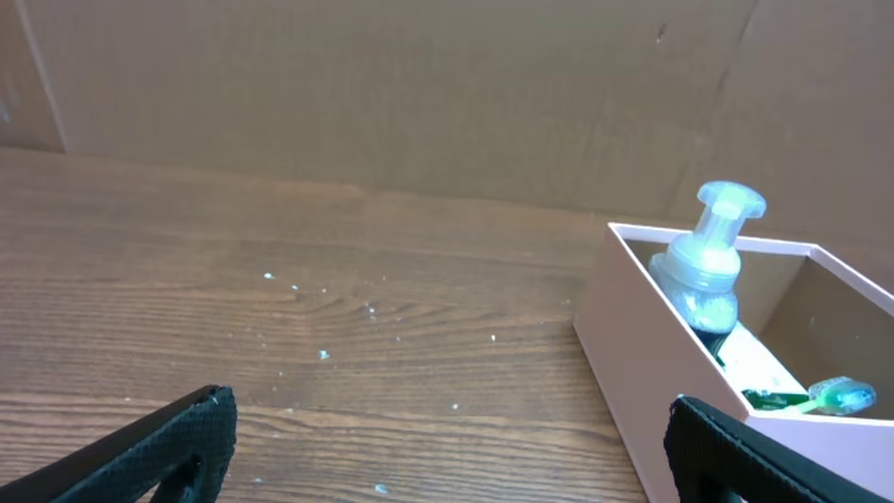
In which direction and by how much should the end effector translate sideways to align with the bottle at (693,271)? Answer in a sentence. The TCP must translate sideways to align with the bottle at (693,271), by 15 centimeters to the right.
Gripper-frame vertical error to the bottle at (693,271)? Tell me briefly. Move 6 centimeters down.
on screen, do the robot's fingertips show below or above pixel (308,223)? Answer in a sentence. The robot's fingertips appear below pixel (308,223) in the picture.
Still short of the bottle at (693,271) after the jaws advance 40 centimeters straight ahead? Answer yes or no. no
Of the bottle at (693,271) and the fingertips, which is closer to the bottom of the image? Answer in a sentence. The fingertips are closer to the bottom edge than the bottle at (693,271).
